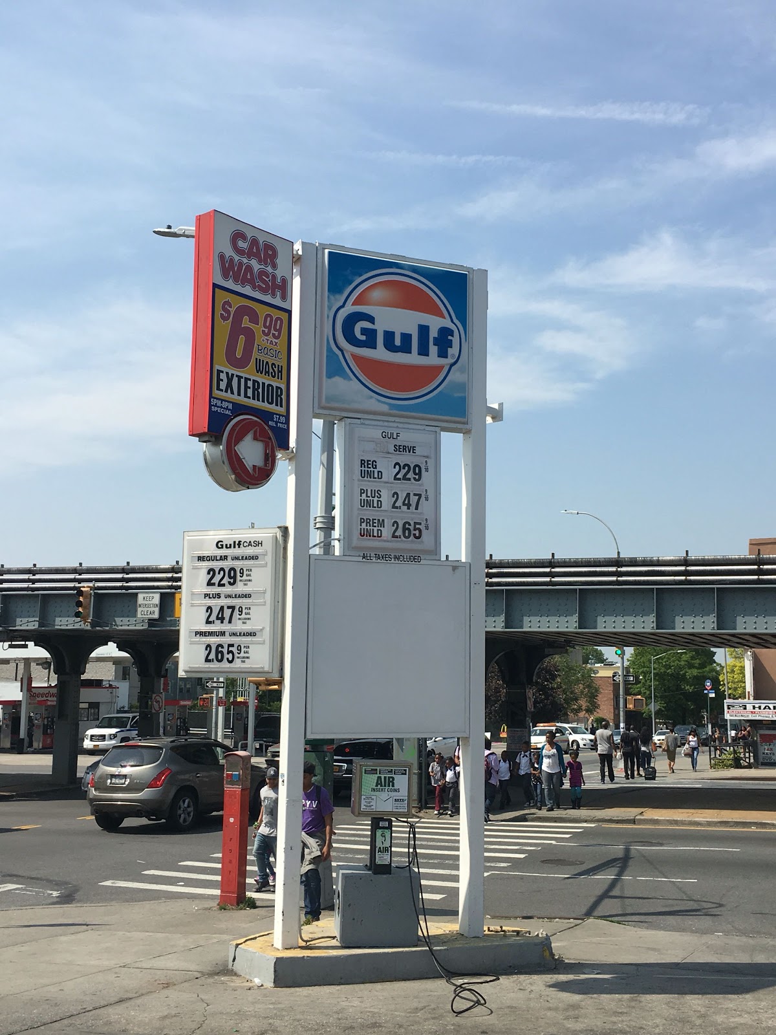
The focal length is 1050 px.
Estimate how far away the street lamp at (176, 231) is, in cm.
931.2
